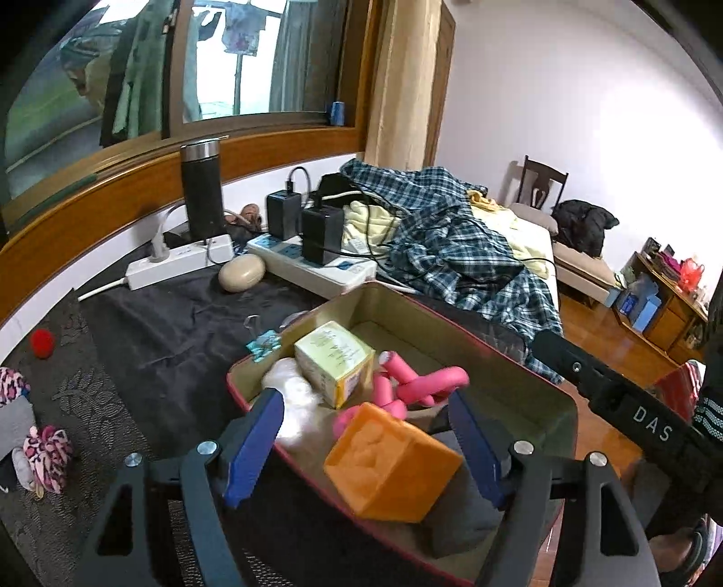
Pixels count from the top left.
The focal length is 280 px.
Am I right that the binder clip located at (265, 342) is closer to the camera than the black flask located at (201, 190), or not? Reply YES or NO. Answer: YES
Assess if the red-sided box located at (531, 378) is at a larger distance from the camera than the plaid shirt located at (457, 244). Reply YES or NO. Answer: NO
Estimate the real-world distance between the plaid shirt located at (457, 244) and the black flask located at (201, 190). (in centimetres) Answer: 42.0 cm
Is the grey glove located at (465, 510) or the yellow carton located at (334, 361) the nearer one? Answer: the grey glove
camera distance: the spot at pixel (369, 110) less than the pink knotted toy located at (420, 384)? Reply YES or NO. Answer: NO
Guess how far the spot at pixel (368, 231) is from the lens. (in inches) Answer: 22.5 in
